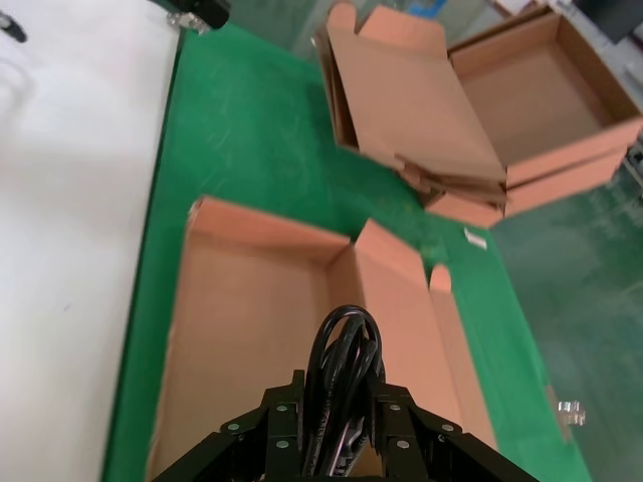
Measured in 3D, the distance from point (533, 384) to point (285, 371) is 16in.
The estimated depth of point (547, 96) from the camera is 24in.
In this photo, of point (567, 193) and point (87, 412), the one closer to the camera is point (87, 412).
